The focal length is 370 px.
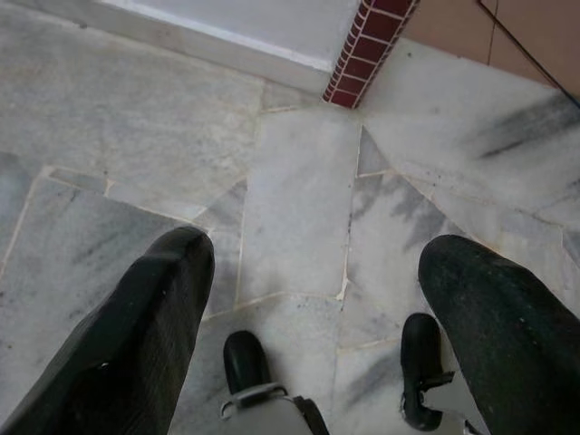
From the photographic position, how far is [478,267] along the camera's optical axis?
3.07 inches

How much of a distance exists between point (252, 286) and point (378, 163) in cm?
34.8

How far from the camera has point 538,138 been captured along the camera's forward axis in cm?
80.5

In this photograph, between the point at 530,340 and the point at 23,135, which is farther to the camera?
the point at 23,135

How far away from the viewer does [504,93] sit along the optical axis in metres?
0.82

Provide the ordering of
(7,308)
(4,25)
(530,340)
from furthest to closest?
1. (4,25)
2. (7,308)
3. (530,340)

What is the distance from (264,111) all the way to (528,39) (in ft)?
2.14

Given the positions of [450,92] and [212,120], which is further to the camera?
[450,92]

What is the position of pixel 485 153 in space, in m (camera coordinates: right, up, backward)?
(0.405, 0.141, -0.777)

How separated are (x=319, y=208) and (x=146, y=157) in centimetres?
34.1

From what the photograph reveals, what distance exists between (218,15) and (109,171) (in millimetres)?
341

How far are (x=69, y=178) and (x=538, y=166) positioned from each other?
3.109ft

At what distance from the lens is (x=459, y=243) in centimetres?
9.1

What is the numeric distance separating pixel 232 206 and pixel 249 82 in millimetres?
257

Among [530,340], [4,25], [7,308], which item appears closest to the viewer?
[530,340]

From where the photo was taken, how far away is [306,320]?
664 mm

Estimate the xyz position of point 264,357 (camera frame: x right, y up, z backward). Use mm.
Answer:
(-52, -234, -624)

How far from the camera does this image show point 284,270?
2.221 ft

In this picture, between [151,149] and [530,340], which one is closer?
[530,340]

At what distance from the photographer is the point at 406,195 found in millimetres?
734

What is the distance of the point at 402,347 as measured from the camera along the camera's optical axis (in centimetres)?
66.7

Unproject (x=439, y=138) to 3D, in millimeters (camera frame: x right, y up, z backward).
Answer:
(306, 172, -769)

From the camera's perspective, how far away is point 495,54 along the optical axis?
2.733ft
